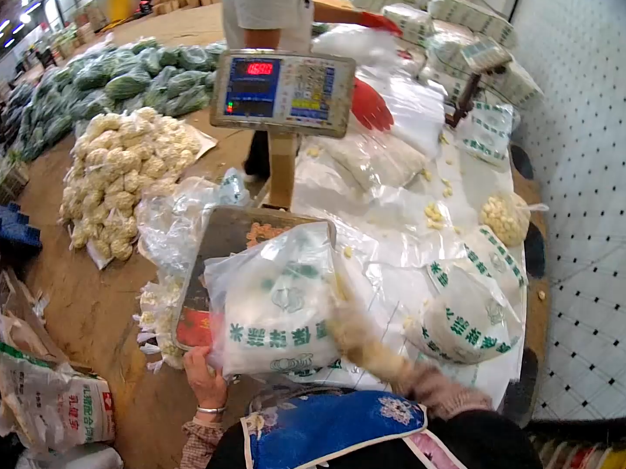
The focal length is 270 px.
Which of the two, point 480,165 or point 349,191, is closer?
point 349,191

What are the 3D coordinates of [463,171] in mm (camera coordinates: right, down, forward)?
(520, -222, 806)

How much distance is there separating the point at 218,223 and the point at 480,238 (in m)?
0.675

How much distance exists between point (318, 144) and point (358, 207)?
0.278 m

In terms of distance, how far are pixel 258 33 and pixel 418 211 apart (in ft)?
2.109

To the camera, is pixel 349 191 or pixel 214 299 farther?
pixel 349 191

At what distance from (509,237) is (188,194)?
123.9cm

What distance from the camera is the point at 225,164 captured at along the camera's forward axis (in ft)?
5.485

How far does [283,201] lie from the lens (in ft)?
2.069

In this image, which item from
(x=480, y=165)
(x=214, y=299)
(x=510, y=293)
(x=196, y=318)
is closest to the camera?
(x=214, y=299)

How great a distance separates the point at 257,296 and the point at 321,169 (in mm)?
481

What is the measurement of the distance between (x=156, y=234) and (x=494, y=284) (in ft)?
3.630

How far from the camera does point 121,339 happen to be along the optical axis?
1.070 m

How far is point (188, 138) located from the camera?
1.705 meters

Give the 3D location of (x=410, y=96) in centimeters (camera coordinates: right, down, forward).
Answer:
(35.9, -51.2, 84.9)

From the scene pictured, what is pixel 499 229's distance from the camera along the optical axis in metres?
0.645

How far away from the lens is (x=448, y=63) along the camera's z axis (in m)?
0.952

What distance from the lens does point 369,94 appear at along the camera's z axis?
60.9 cm

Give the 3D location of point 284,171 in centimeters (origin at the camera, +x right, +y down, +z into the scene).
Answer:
(-6.6, -14.7, 60.7)

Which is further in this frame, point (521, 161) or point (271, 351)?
point (521, 161)

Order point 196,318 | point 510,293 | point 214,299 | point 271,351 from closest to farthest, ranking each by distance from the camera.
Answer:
1. point 271,351
2. point 214,299
3. point 196,318
4. point 510,293

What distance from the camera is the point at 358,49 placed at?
0.850 metres

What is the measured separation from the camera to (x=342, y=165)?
773mm
